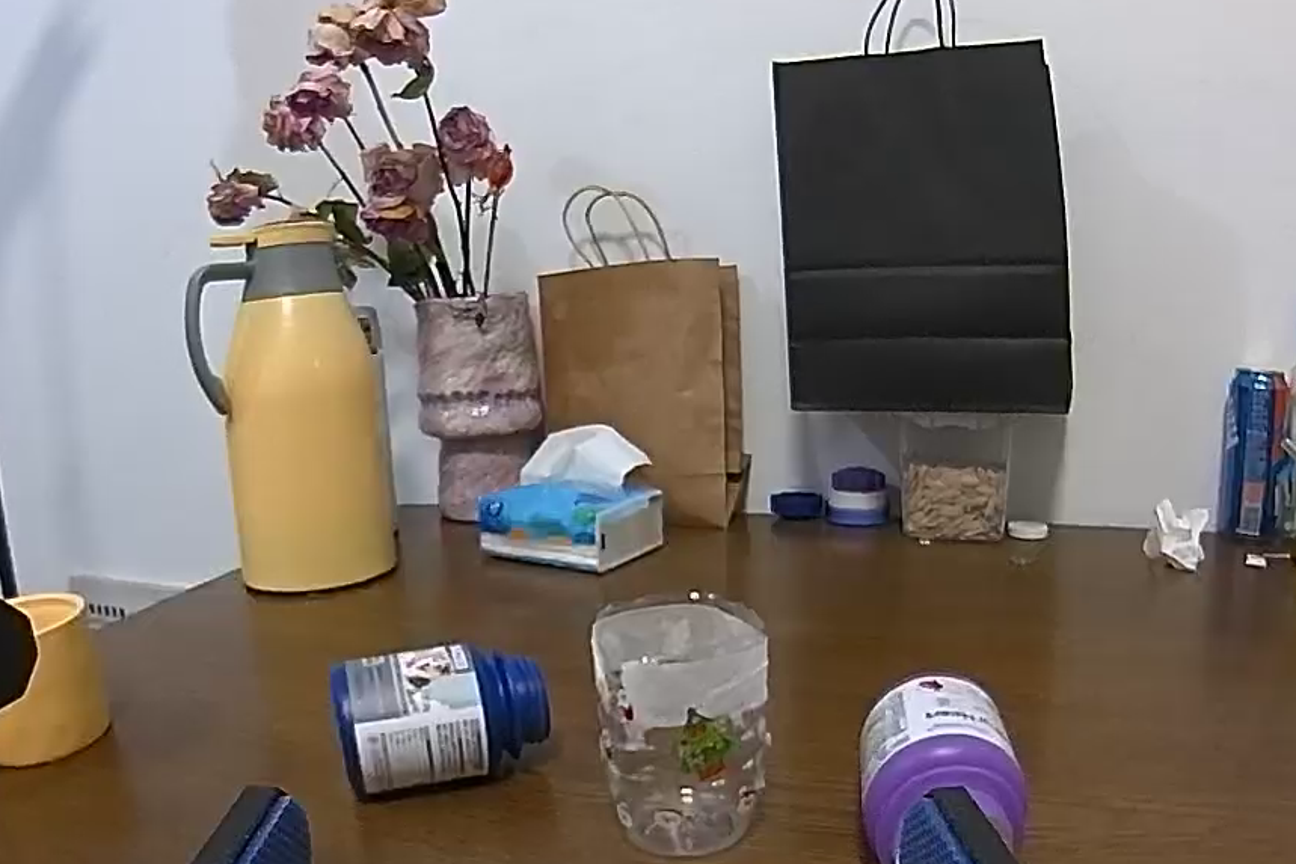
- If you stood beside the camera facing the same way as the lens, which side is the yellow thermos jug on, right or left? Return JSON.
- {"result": "left"}
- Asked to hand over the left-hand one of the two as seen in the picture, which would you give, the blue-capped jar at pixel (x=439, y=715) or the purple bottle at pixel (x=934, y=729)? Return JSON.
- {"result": "the blue-capped jar"}
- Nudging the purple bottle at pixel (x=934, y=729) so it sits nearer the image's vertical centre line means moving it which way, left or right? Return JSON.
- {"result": "left"}
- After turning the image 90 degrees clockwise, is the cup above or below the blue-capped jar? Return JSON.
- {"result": "above"}
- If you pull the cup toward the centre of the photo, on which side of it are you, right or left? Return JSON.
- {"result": "right"}
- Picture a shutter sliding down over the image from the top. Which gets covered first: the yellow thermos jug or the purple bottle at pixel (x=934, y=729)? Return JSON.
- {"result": "the yellow thermos jug"}
